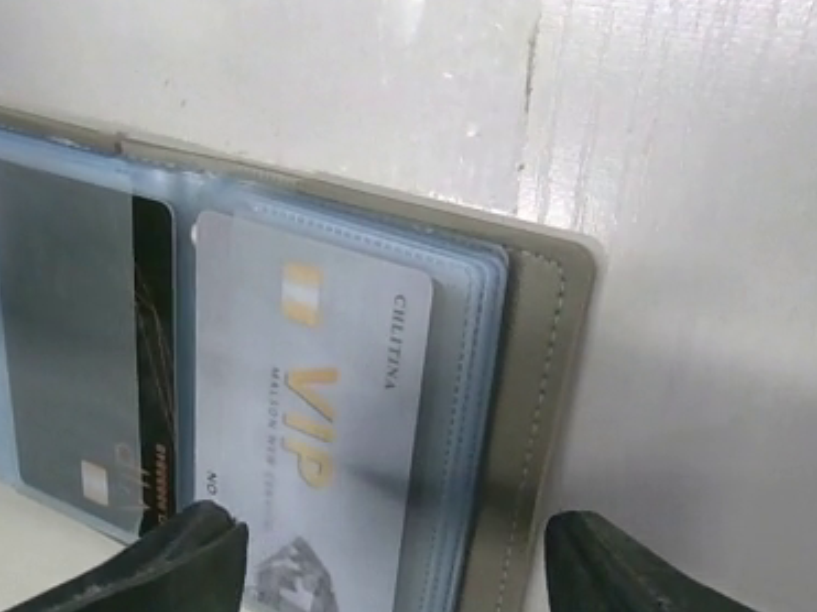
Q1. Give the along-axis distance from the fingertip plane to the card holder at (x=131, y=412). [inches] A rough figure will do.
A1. That'd be 2 in.

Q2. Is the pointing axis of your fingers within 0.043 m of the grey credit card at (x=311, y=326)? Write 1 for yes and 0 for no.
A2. 1

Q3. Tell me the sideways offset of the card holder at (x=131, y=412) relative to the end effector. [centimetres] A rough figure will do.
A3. 6 cm to the left, approximately.

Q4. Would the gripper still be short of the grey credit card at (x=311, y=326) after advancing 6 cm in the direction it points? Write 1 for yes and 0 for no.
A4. 0

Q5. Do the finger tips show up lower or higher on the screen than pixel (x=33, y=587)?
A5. The finger tips are higher in the frame.

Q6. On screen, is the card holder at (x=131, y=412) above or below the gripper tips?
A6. The card holder at (x=131, y=412) appears above the gripper tips in the frame.

